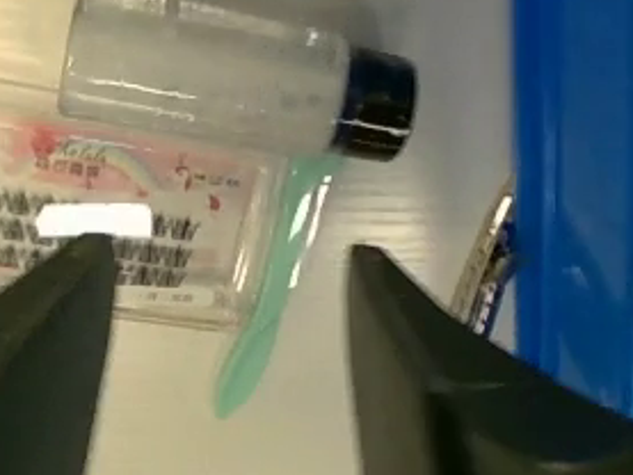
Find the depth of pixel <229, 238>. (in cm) 27.5 cm
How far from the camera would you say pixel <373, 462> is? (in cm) 12.1 cm
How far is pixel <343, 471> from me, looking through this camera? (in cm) 32.5 cm
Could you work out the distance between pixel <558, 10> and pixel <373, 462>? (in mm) 152 mm
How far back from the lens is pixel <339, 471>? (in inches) 12.8 in
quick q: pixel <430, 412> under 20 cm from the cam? Yes
